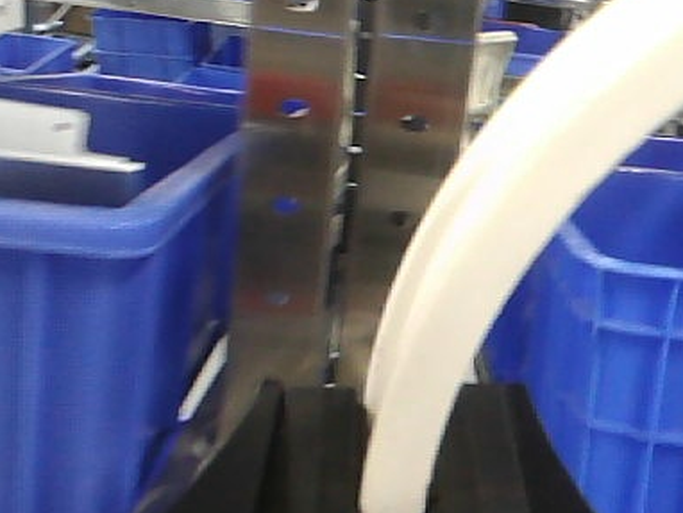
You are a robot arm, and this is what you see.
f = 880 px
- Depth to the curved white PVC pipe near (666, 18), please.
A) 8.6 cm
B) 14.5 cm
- A) 8.6 cm
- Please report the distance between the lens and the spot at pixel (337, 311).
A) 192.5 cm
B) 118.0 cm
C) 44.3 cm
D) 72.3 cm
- C) 44.3 cm
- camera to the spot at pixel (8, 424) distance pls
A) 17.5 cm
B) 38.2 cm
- B) 38.2 cm
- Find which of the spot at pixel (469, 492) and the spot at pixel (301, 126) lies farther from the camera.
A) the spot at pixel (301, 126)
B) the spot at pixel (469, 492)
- A) the spot at pixel (301, 126)
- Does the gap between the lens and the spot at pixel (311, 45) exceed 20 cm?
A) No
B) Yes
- B) Yes
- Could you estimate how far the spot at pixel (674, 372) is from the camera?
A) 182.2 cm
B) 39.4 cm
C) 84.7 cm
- B) 39.4 cm
